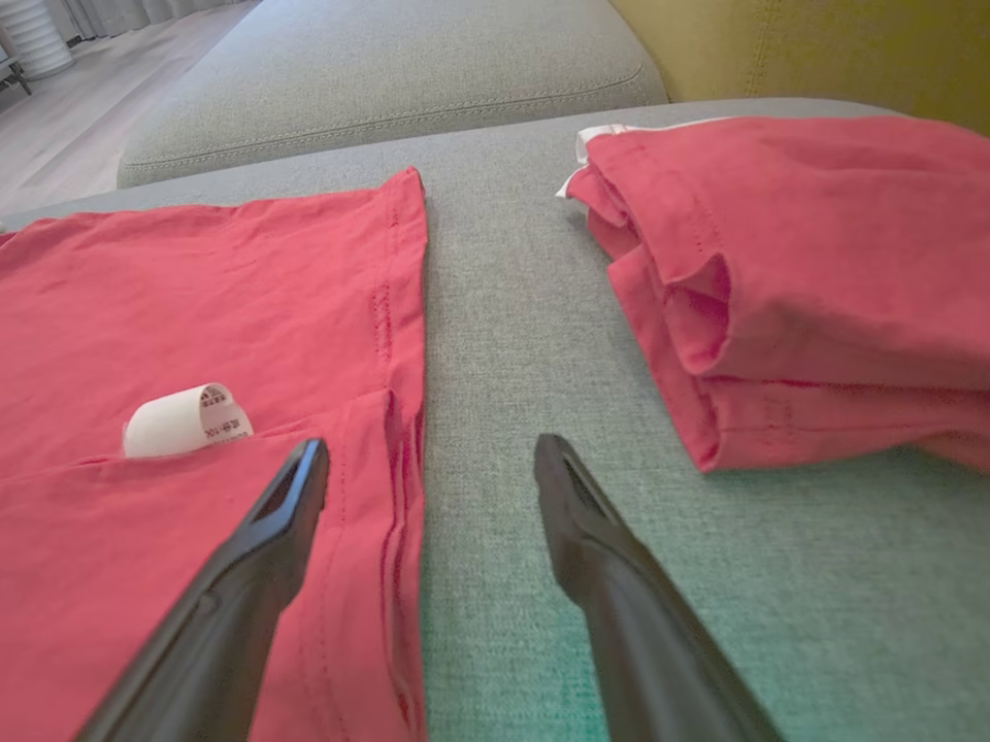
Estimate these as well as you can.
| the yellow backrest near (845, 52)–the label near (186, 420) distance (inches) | 19.2 |
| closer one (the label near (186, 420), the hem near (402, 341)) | label |
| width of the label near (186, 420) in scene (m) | 0.017 |
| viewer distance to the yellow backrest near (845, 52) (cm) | 34.0 |
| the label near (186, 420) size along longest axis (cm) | 3.5 |
